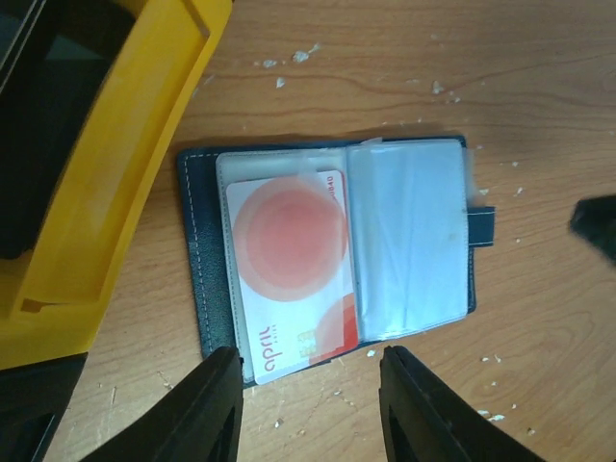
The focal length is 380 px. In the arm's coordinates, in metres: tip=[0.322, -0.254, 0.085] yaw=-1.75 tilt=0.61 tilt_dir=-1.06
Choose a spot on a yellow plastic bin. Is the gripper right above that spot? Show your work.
Yellow plastic bin: at (56, 288)
Where the gripper would land: (234, 310)
Offset right in the picture ≈ -0.057 m
Offset up in the picture ≈ 0.020 m
Picture right, in the arm's axes = (cos(yaw), sin(yaw)) = (cos(-1.75), sin(-1.75)) = (-0.178, -0.984)
Picture up, in the arm's axes = (-sin(yaw), cos(yaw)) = (0.984, -0.178)
Move = offset right × picture right + offset up × picture up = -0.057 × (-0.178, -0.984) + 0.020 × (0.984, -0.178) = (0.030, 0.053) m
New position = tip + move = (0.322, -0.254) + (0.030, 0.053) = (0.352, -0.201) m
Distance to move = √(0.030² + 0.053²) = 0.061 m
Lined up (within 0.02 m)? 0.061 ≥ 0.02, so no
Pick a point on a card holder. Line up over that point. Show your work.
Card holder: at (202, 187)
Where the gripper would land: (234, 310)
Offset right in the picture ≈ -0.011 m
Offset up in the picture ≈ 0.049 m
Picture right, in the arm's axes = (cos(yaw), sin(yaw)) = (cos(-1.75), sin(-1.75)) = (-0.178, -0.984)
Picture up, in the arm's axes = (-sin(yaw), cos(yaw)) = (0.984, -0.178)
Move = offset right × picture right + offset up × picture up = -0.011 × (-0.178, -0.984) + 0.049 × (0.984, -0.178) = (0.050, 0.002) m
New position = tip + move = (0.322, -0.254) + (0.050, 0.002) = (0.372, -0.252) m
Distance to move = √(0.050² + 0.002²) = 0.050 m
Lined up before the move (within 0.02 m)? 0.050 ≥ 0.02, so no
